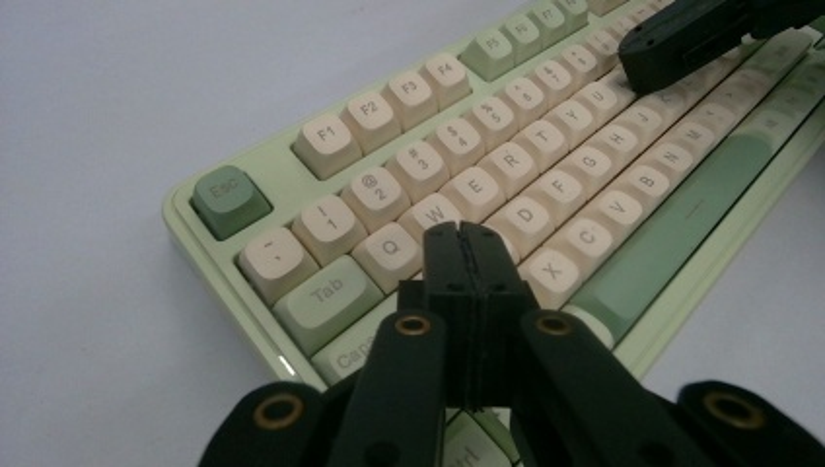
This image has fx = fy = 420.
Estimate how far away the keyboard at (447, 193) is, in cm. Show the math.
Real span ≈ 23.7 cm
Edges: (163, 206), (789, 179)
Apparent span = √((789 - 163)² + (206 - 179)²) = 627 px
Depth = focal length × real span / apparent span = 420 × 23.7 / 627 = 15.9 cm
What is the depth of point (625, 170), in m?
0.164
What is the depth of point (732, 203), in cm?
15.6
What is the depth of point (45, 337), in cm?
13.9
